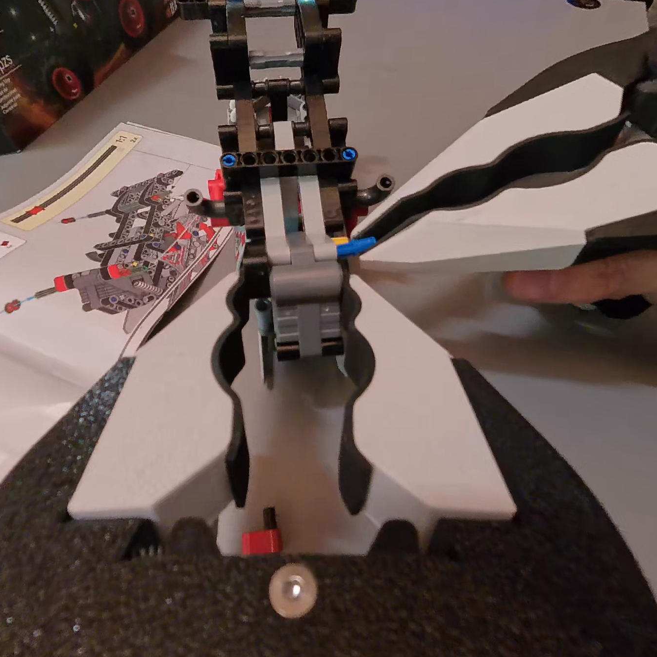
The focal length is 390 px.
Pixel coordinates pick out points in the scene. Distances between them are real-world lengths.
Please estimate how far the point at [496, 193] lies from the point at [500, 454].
Close to 8.6 cm.

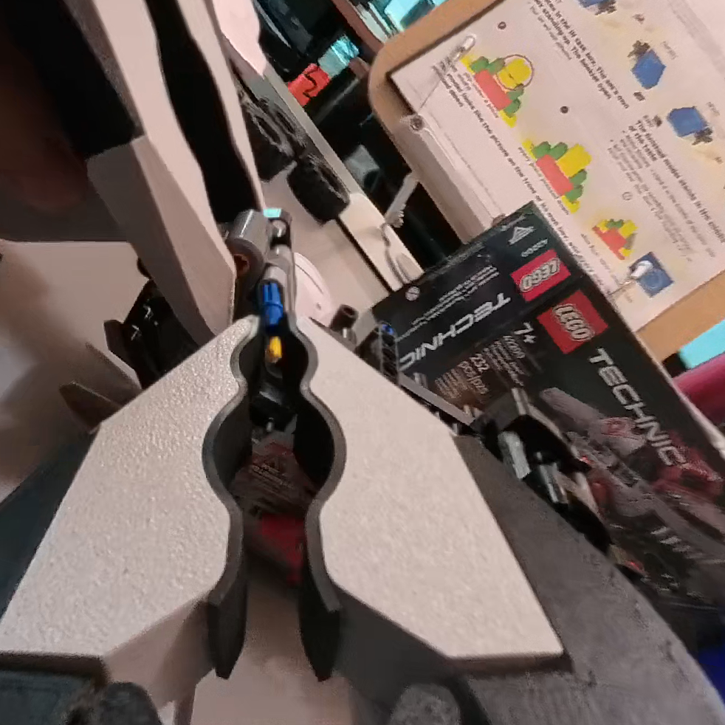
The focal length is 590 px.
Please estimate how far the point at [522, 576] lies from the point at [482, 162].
Close to 47.5 cm.

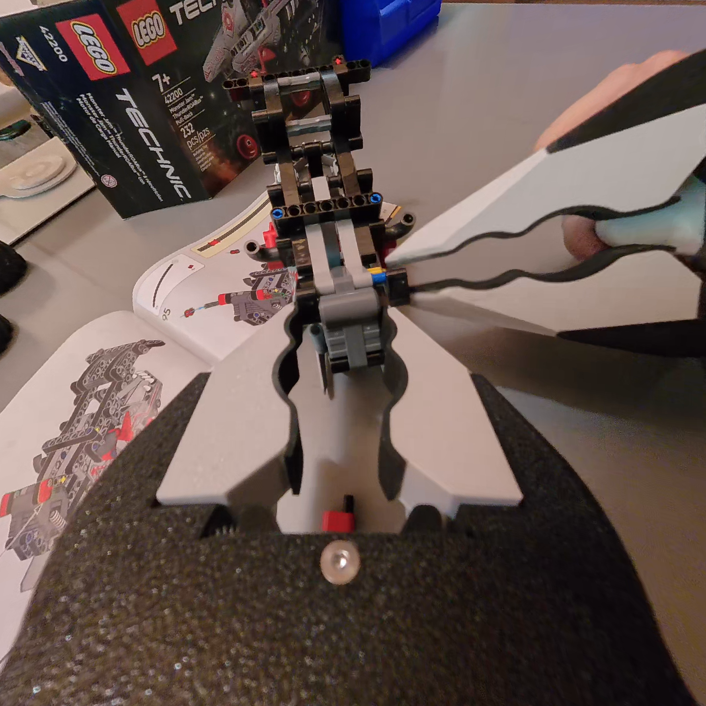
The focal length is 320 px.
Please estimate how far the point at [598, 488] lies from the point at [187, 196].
Close to 37.3 cm.

